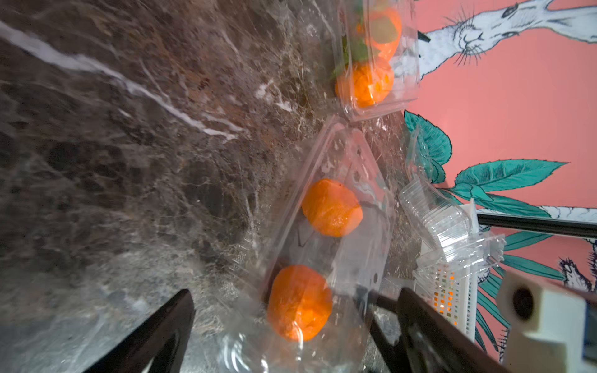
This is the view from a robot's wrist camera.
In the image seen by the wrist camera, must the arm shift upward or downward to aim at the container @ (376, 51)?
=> up
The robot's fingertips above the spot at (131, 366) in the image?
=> yes
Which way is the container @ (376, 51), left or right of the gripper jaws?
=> right
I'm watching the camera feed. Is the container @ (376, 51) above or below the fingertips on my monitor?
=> above
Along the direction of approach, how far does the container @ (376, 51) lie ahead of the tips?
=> about 195 mm
